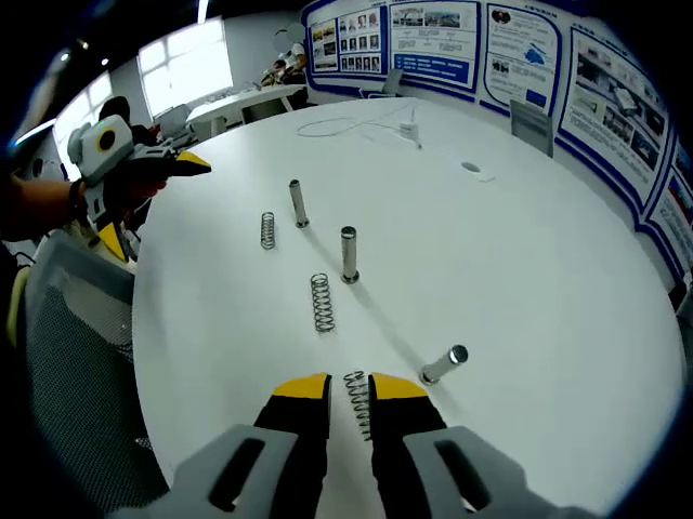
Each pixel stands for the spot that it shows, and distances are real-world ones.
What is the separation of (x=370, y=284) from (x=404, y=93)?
2.925m

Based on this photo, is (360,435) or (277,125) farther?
(277,125)

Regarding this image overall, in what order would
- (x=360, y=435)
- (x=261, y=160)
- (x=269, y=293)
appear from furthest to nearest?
(x=261, y=160) > (x=269, y=293) > (x=360, y=435)

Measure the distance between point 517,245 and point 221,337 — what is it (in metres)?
0.349

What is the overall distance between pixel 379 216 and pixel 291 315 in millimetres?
155

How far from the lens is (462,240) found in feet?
0.798

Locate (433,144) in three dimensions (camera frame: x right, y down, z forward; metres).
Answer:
(0.188, -0.280, 0.440)

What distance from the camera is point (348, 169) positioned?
1.151ft

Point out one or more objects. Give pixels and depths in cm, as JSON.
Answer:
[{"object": "leaning pin", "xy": [442, 367], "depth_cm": 12.3}]

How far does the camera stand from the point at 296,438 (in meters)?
0.050

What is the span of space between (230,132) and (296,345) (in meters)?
0.773

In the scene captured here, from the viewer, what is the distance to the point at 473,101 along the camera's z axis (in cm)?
150.7

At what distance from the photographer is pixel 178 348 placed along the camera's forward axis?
161 millimetres

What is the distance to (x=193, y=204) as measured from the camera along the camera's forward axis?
31.3 centimetres

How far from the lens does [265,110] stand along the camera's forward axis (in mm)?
2122

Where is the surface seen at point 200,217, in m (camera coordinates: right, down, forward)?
(-0.226, -0.075, 0.286)

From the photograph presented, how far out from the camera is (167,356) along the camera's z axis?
15.5 centimetres

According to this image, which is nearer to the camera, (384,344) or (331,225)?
(384,344)
